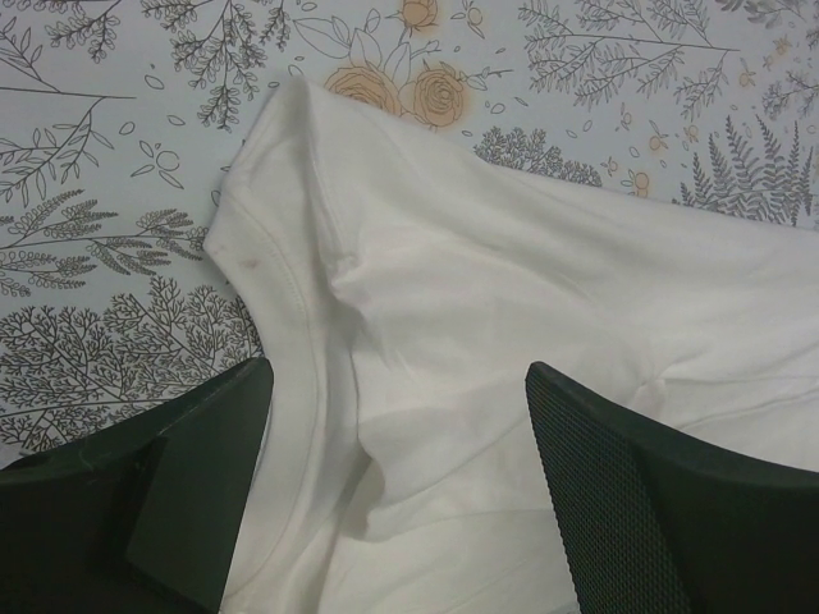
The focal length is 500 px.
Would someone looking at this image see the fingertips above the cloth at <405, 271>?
no

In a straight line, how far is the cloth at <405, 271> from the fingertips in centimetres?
10.3 centimeters

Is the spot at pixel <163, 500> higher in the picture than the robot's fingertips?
no

